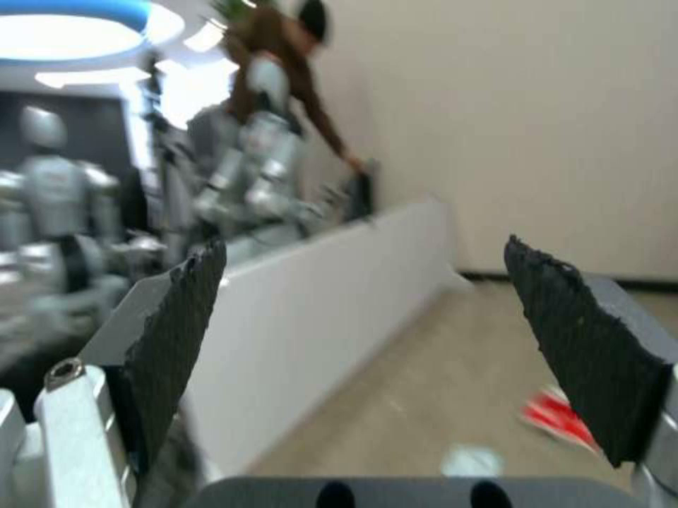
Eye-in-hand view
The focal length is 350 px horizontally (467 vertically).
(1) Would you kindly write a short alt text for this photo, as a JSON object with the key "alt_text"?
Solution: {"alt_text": "Blurry, tilted view between two dark gripper fingers, showing silver humanoid robots and a person leaning over behind a white partition."}
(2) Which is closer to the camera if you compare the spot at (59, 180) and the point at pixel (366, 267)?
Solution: The closer one is the point at pixel (366, 267).
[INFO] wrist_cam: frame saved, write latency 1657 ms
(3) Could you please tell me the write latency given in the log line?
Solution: The write latency was 1657 ms.
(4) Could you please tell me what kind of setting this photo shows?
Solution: An indoor space with humanoid robots
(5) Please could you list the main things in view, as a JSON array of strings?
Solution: ["gripper fingers", "humanoid robots", "person in a brown top and dark hat", "white partition", "red and white item", "pale item on the floor", "ceiling lights", "green plant", "wall", "floor"]
